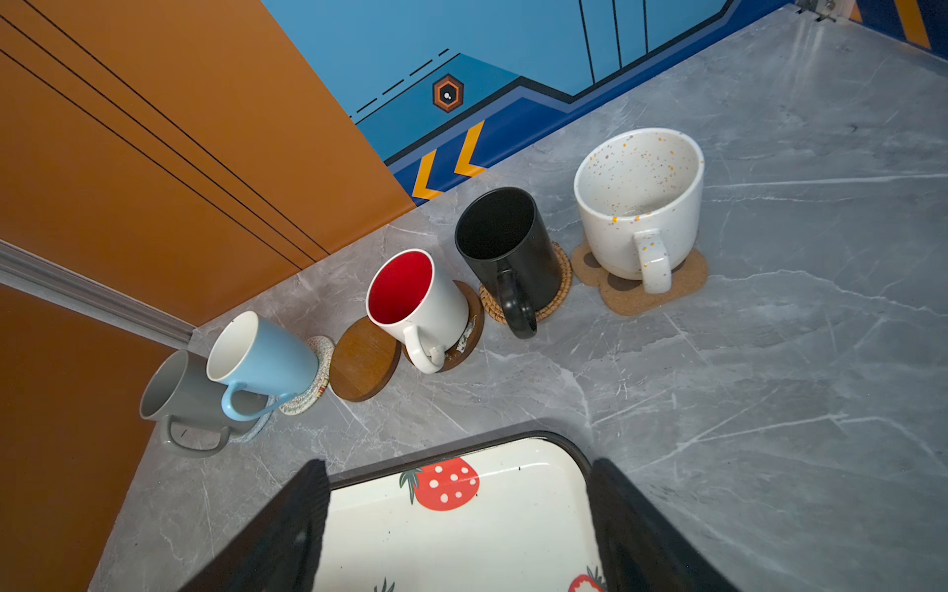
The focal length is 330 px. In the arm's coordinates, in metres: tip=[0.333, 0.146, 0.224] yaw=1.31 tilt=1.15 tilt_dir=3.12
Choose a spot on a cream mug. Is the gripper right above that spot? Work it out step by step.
Cream mug: pixel (640, 177)
Spot straight below the gripper: (595, 515)
Offset right in the image ≈ 0.106 m
Offset up in the image ≈ 0.238 m
Image right, in the arm's axes = (cos(yaw), sin(yaw)) = (cos(1.31), sin(1.31)) = (0.258, 0.966)
Image up, in the arm's axes = (-sin(yaw), cos(yaw)) = (-0.966, 0.258)
Move = offset right × image right + offset up × image up = 0.106 × (0.258, 0.966) + 0.238 × (-0.966, 0.258) = (-0.203, 0.164) m
Target = tip + move = (0.333, 0.146) + (-0.203, 0.164) = (0.130, 0.310) m
Length of the move = √((-0.203)² + 0.164²) = 0.261 m
Lined up (within 0.02 m)? 0.261 ≥ 0.02, so no
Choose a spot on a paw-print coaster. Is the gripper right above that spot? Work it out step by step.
Paw-print coaster: pixel (627, 297)
Spot straight below the gripper: (595, 515)
Offset right in the image ≈ 0.068 m
Offset up in the image ≈ 0.158 m
Image right, in the arm's axes = (cos(yaw), sin(yaw)) = (cos(1.31), sin(1.31)) = (0.258, 0.966)
Image up, in the arm's axes = (-sin(yaw), cos(yaw)) = (-0.966, 0.258)
Move = offset right × image right + offset up × image up = 0.068 × (0.258, 0.966) + 0.158 × (-0.966, 0.258) = (-0.135, 0.106) m
Target = tip + move = (0.333, 0.146) + (-0.135, 0.106) = (0.198, 0.252) m
Length of the move = √((-0.135)² + 0.106²) = 0.172 m
Lined up (within 0.02 m)? 0.172 ≥ 0.02, so no
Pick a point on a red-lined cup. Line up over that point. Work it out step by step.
Red-lined cup: pixel (426, 313)
Spot straight below the gripper: (595, 515)
Offset right in the image ≈ -0.104 m
Offset up in the image ≈ 0.150 m
Image right, in the arm's axes = (cos(yaw), sin(yaw)) = (cos(1.31), sin(1.31)) = (0.258, 0.966)
Image up, in the arm's axes = (-sin(yaw), cos(yaw)) = (-0.966, 0.258)
Move = offset right × image right + offset up × image up = -0.104 × (0.258, 0.966) + 0.150 × (-0.966, 0.258) = (-0.172, -0.062) m
Target = tip + move = (0.333, 0.146) + (-0.172, -0.062) = (0.161, 0.084) m
Length of the move = √((-0.172)² + (-0.062)²) = 0.183 m
Lined up to begin with (within 0.02 m)? 0.183 ≥ 0.02, so no
